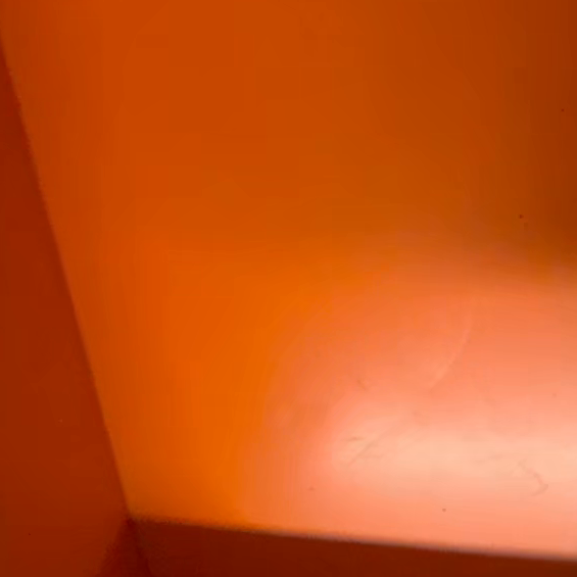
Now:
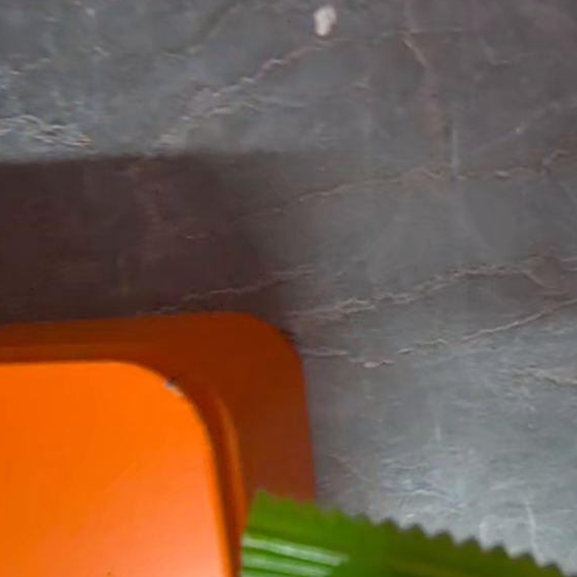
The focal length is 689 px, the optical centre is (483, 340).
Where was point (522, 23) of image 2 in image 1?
out of view
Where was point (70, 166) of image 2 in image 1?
out of view
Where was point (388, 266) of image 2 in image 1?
out of view
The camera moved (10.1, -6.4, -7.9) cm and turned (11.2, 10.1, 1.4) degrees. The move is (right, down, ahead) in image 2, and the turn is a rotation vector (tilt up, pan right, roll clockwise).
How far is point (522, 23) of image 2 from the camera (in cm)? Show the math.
Same point in image 1: out of view, so can't triangulate
Depth ≈ 18.9 cm
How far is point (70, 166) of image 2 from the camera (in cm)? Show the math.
Same point in image 1: out of view, so can't triangulate
Depth ≈ 20.3 cm
